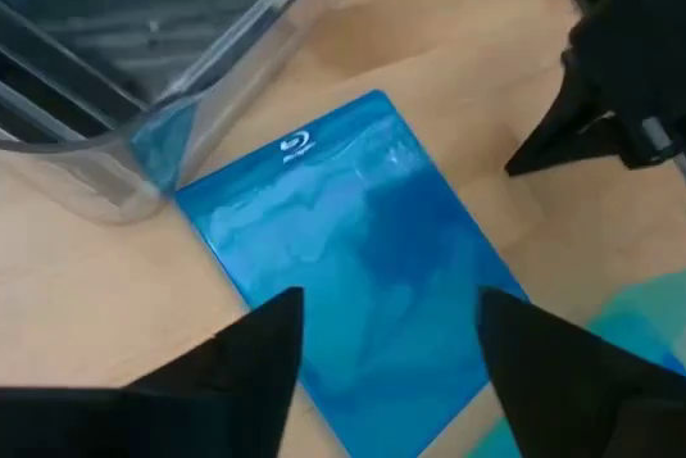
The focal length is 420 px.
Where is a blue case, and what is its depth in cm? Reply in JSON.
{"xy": [354, 273], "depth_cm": 23.6}
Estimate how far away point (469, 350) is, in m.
0.247
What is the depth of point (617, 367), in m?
0.062
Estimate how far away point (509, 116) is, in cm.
31.2
